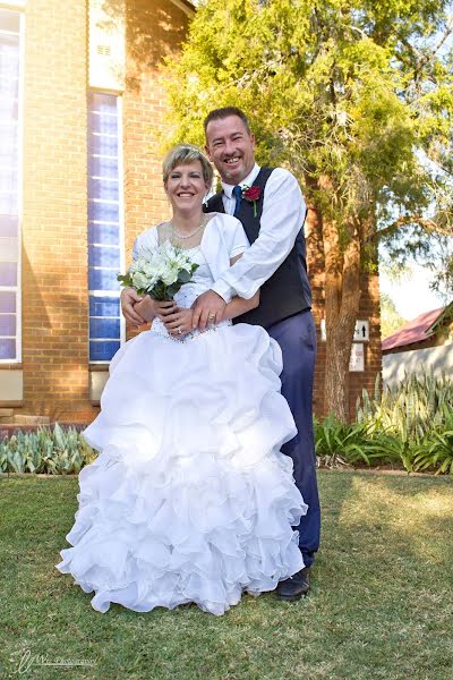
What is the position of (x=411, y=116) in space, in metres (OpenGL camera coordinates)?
(2.33, 2.82, -9.18)

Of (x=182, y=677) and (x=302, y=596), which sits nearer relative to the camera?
(x=182, y=677)

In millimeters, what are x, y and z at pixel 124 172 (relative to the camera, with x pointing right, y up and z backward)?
(-1530, 2494, -10867)

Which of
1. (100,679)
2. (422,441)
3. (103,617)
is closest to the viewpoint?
(100,679)

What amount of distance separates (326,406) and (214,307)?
275 inches

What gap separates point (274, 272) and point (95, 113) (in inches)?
313

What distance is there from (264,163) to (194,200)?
522 centimetres

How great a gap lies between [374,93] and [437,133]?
1101mm

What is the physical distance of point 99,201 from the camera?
10.8 metres

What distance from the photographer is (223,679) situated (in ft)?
8.84

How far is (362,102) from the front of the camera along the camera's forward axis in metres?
8.64

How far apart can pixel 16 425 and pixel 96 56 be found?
18.4 ft

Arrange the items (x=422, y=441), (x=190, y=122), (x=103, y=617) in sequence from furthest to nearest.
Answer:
1. (x=190, y=122)
2. (x=422, y=441)
3. (x=103, y=617)

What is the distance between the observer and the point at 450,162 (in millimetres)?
9352

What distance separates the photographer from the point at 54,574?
3.91 meters

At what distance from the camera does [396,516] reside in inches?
214

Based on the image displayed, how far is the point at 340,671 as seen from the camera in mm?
2760

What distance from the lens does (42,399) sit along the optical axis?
998cm

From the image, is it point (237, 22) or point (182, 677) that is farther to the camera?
point (237, 22)

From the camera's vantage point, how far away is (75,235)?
1027cm

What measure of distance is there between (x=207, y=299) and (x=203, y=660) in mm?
1642

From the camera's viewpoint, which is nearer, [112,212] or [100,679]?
[100,679]

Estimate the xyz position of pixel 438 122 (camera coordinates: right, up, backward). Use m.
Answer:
(2.58, 2.64, -8.86)
